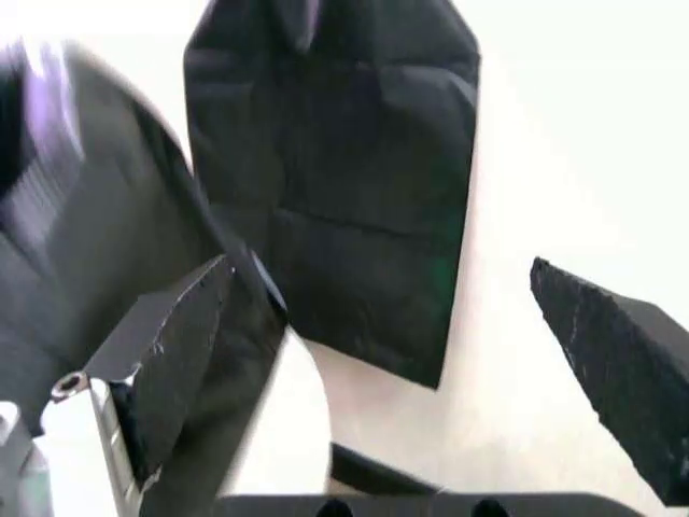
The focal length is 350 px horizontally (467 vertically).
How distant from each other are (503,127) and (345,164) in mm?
144

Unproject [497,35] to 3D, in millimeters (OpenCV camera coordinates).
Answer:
(130, -139, 285)

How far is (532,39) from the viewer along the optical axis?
275mm

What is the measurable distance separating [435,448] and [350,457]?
4.83 inches

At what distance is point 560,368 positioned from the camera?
1.109 feet

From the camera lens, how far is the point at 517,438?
0.376 metres

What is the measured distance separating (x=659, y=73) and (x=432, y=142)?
16.5 cm

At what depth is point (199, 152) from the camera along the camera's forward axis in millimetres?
404

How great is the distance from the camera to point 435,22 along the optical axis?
28.1cm

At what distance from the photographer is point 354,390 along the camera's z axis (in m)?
0.446

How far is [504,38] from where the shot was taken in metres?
0.283

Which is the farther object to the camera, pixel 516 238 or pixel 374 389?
pixel 374 389

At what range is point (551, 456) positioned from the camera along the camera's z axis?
0.366 metres

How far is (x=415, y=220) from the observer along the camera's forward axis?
0.330 m

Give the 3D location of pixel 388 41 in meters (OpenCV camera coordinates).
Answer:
(0.041, -0.141, 0.297)

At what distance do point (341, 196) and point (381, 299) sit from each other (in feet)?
0.297

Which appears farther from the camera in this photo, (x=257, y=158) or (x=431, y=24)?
(x=257, y=158)

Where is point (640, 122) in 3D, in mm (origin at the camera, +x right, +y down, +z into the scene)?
(231, -79, 263)

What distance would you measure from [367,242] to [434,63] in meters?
0.138

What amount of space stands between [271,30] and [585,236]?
1.046 feet

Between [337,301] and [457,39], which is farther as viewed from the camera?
[337,301]
